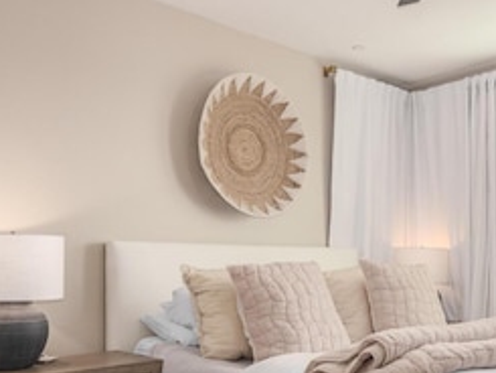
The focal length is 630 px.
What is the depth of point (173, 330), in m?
3.091
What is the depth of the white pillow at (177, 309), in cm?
310.5
